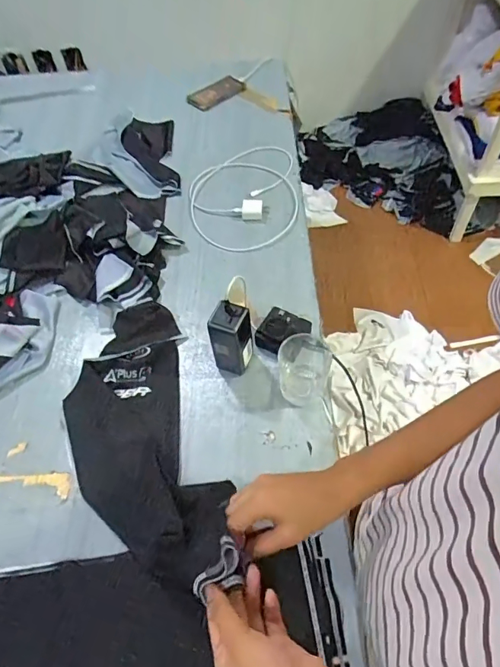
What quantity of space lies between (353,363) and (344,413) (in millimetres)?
183

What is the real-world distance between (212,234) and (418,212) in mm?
1390

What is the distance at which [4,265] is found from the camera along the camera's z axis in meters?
0.88

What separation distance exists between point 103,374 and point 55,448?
0.14 m

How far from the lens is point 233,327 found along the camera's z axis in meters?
0.65

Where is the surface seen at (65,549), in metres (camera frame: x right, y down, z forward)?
(-0.258, 0.301, 0.622)

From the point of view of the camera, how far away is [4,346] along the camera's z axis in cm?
77.5

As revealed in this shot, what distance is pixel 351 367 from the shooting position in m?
1.49

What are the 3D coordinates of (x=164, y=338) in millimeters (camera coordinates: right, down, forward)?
(-152, 9, 786)

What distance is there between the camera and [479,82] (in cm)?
147.4

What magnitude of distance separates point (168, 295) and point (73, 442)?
31.1 cm

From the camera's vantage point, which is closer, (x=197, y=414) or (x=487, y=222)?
(x=197, y=414)

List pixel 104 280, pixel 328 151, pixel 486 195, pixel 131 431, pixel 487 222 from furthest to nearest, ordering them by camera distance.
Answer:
pixel 328 151 > pixel 487 222 > pixel 486 195 > pixel 104 280 > pixel 131 431

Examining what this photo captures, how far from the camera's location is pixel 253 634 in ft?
1.17

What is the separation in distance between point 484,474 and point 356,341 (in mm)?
1365

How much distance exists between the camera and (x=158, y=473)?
0.66 m

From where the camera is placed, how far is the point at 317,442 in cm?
67.5

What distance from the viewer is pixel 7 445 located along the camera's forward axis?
0.70 metres

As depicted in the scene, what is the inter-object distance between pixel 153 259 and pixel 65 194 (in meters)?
0.33

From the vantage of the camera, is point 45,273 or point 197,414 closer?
point 197,414

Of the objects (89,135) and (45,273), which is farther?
(89,135)

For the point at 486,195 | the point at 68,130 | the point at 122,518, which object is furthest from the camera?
the point at 486,195

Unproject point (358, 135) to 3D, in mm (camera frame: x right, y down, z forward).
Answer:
(517, -949, 2115)
